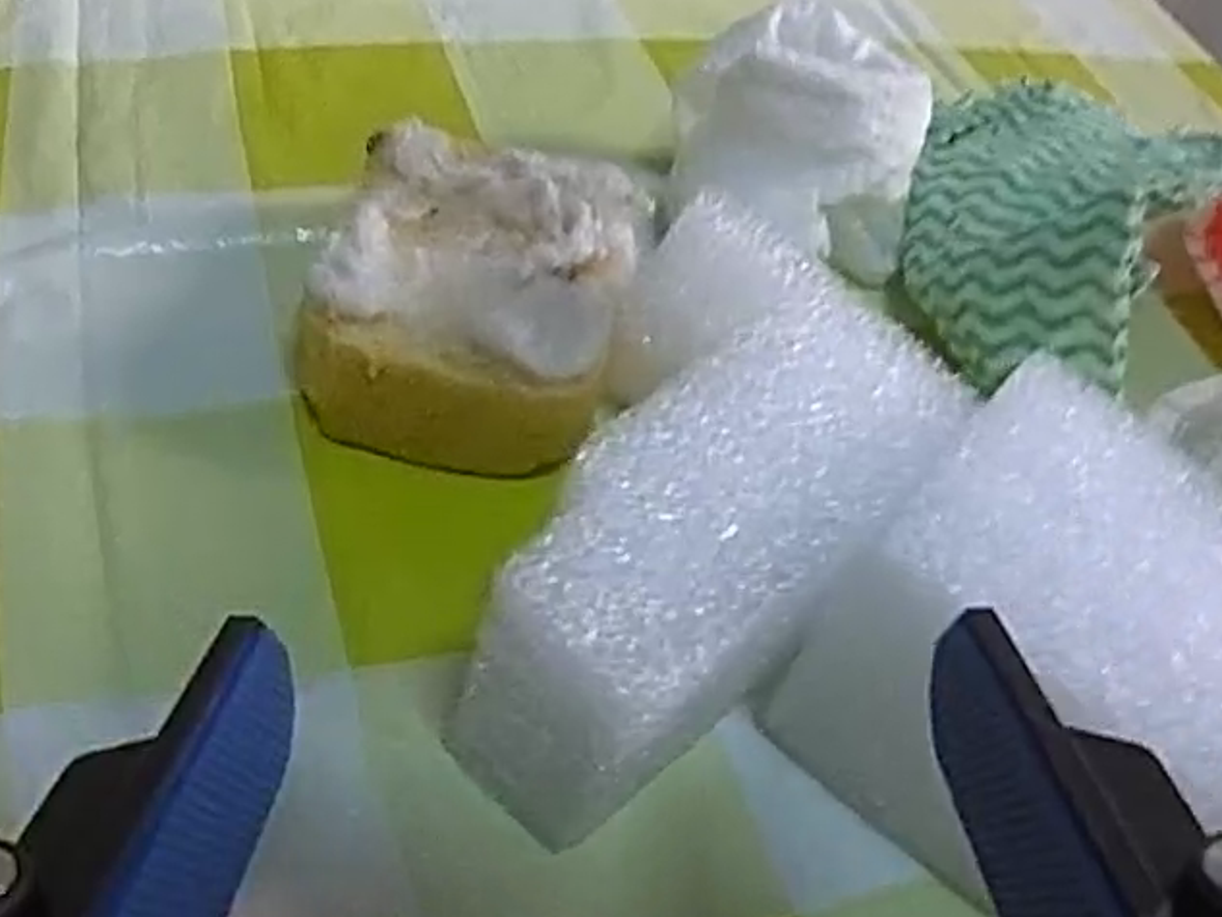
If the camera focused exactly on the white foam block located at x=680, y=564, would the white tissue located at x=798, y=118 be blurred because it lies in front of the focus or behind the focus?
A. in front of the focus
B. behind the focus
B.
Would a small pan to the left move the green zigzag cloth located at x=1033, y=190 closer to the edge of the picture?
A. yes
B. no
A.
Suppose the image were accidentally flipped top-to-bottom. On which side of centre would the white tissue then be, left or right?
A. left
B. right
B.
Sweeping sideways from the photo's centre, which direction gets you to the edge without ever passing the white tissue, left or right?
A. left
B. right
A.
